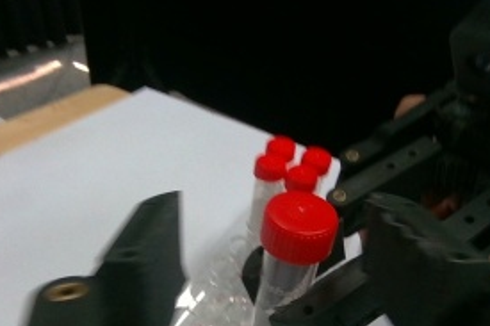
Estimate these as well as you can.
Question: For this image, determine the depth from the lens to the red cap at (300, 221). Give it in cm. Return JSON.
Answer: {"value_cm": 13.2}

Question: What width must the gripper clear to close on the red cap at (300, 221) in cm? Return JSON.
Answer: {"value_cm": 2.5}

